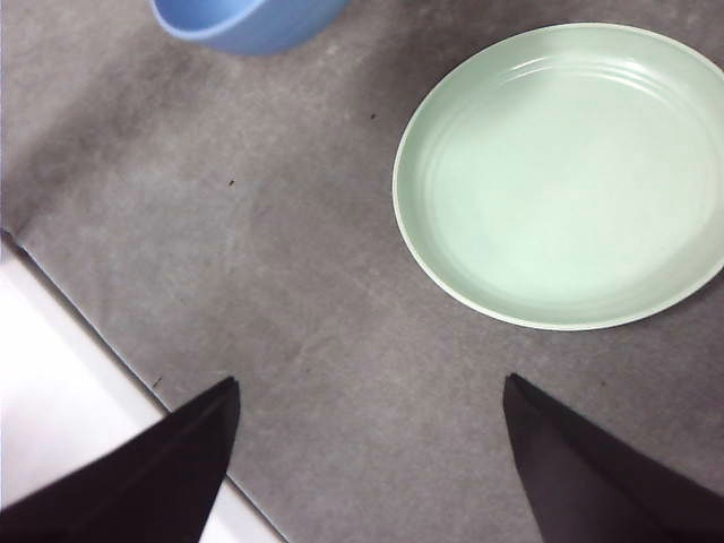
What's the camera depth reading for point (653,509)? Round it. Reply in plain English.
It's 3 in away.
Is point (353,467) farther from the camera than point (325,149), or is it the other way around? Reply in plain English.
The more distant is point (325,149).
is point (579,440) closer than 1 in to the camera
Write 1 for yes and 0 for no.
0
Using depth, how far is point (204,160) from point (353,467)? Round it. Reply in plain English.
Around 11 in.
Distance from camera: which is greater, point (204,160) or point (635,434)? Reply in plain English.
Point (204,160) sits farther back.
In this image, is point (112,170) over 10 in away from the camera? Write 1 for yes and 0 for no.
1
